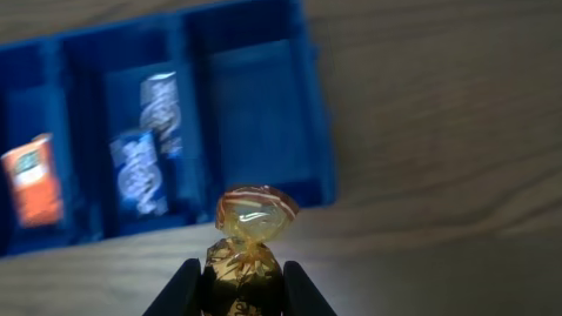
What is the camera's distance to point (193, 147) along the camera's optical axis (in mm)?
275

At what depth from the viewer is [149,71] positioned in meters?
0.36

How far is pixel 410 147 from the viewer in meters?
0.36

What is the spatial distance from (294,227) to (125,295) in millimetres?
165

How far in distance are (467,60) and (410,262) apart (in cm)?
19.5

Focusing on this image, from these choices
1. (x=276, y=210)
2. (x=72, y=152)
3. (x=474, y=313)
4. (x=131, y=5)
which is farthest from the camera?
(x=131, y=5)

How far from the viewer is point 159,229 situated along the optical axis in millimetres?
316

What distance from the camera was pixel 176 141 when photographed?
330 millimetres

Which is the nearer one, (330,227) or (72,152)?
(72,152)

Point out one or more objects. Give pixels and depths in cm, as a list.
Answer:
- blue three-bin tray (323, 140): 27.8 cm
- gold-wrapped candy (252, 236): 9.1 cm
- counter (465, 105): 36.8 cm

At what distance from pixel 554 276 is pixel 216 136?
0.32 meters

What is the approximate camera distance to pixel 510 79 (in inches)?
14.63

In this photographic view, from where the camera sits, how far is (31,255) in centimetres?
34.3

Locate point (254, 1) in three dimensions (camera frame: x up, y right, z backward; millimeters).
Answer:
(121, -21, -292)

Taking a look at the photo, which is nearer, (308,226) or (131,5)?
(308,226)

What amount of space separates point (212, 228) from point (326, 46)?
204 millimetres

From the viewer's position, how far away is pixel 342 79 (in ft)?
1.21

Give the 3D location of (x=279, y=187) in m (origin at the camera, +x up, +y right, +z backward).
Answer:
(-0.026, -0.002, -0.351)
